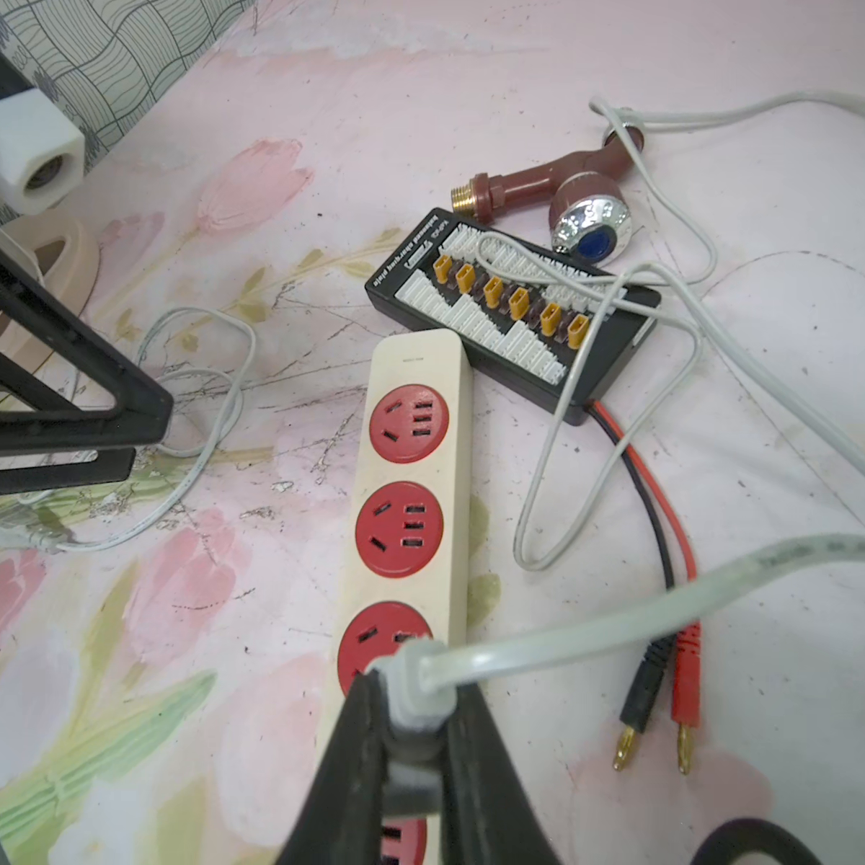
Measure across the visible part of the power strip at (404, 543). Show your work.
Real size ≈ 4.9 cm
Edge pixels: (348, 536), (467, 552)
Size in the image = √((467 − 348)² + (552 − 536)²) = 120 px
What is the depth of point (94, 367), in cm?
13.6
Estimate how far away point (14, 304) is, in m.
0.12
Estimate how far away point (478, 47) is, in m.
0.40
